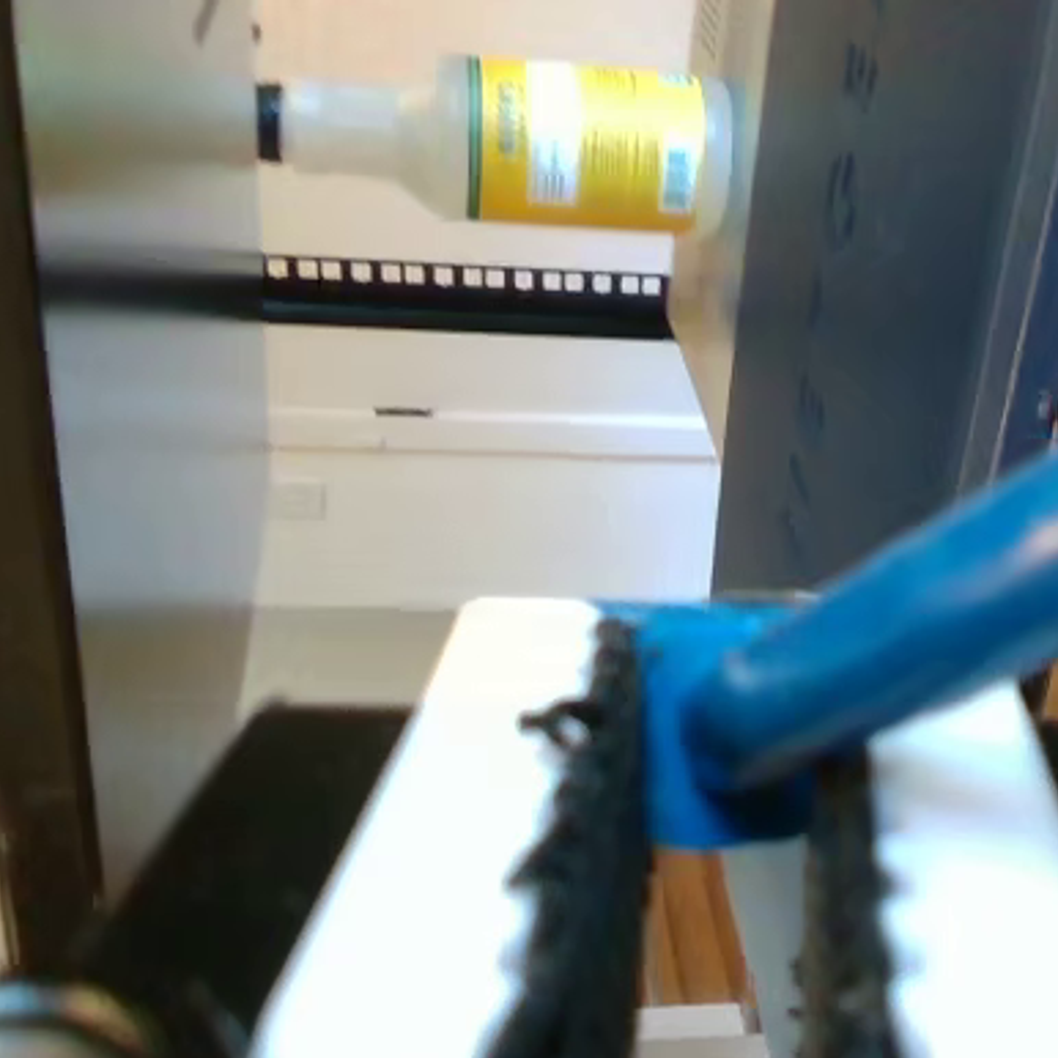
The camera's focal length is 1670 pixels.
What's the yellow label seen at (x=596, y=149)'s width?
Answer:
around 6.6 centimeters
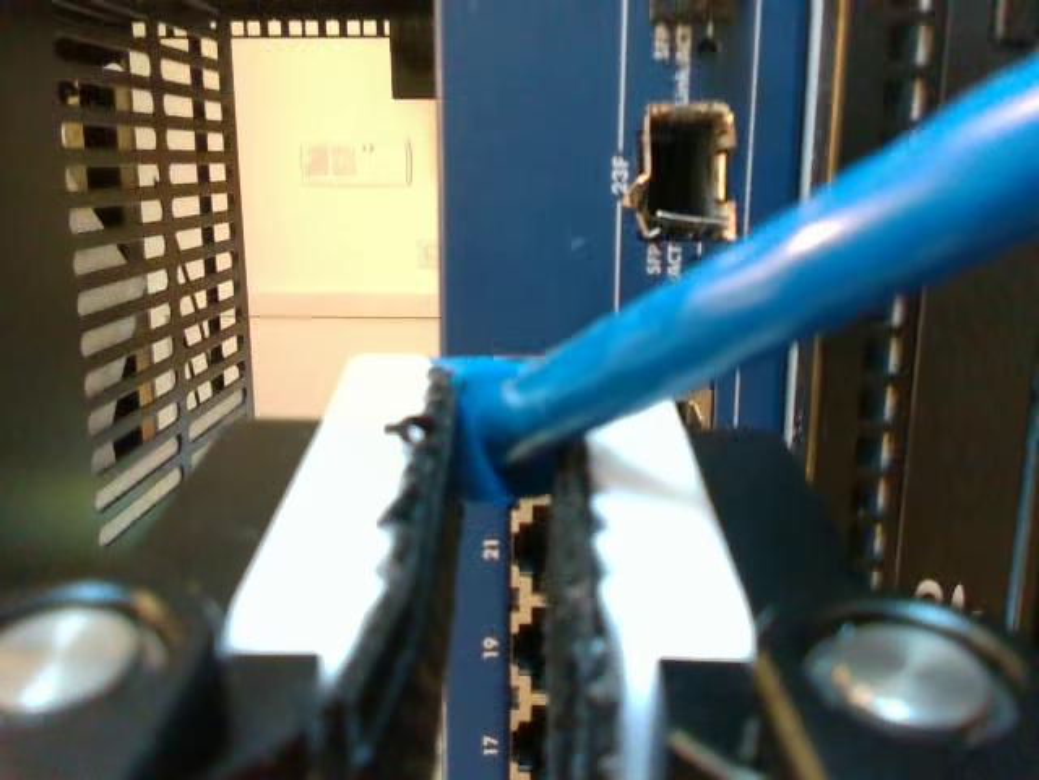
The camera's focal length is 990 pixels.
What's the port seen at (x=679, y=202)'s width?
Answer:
around 1.1 centimeters
